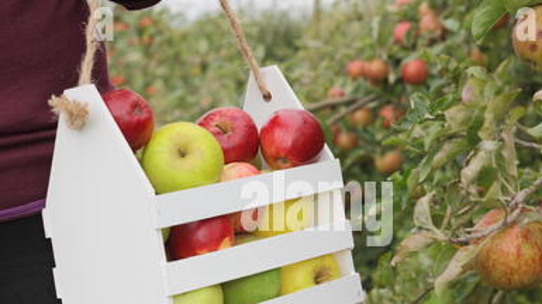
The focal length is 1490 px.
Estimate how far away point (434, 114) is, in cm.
152.7
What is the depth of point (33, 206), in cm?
139.3
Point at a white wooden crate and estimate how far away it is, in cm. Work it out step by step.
Position in the image: (135, 258)
Endpoints: (48, 235), (349, 252)
Apparent size = √((349 - 48)² + (252 - 235)²) = 301 px
Real size ≈ 26.1 cm
Distance = focal length · real size / apparent size = 1490 · 26.1 / 301 = 129.2 cm
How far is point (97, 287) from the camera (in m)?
1.303
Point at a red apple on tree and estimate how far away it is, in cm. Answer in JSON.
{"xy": [515, 254], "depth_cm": 151.7}
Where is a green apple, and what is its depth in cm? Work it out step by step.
Position in the image: (182, 158)
Endpoints: (141, 163), (221, 152)
Apparent size = √((221 - 141)² + (163 - 152)²) = 81 px
Real size ≈ 7.2 cm
Distance = focal length · real size / apparent size = 1490 · 7.2 / 81 = 132.4 cm
